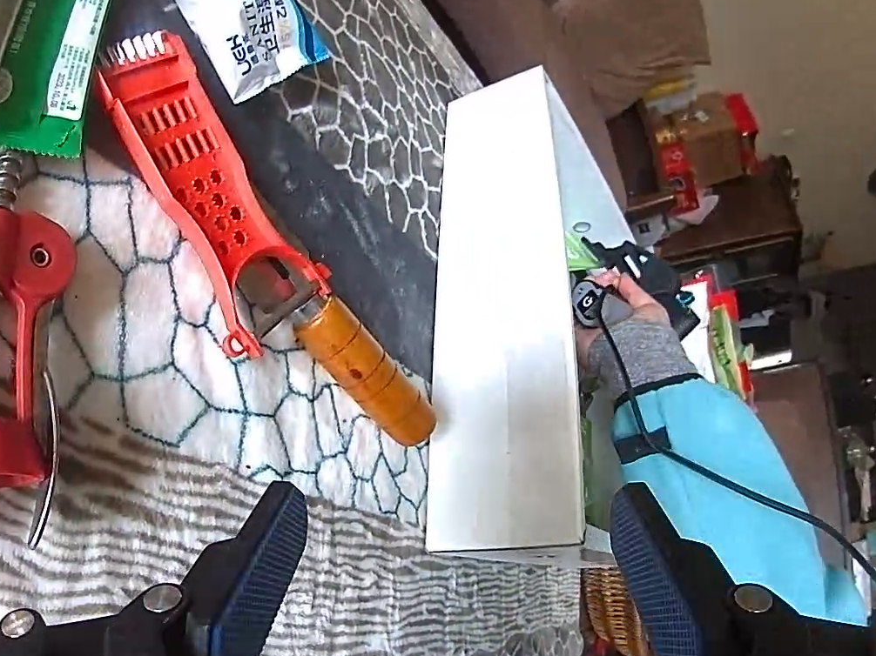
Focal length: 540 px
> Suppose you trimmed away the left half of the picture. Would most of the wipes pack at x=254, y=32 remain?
No
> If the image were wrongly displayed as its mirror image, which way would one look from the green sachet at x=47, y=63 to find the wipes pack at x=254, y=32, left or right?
Left
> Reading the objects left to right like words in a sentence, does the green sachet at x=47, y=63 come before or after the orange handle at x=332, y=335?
Before
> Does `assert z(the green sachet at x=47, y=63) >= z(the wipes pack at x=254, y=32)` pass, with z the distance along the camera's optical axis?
No
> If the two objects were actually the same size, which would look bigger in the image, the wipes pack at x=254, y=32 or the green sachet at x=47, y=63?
The green sachet
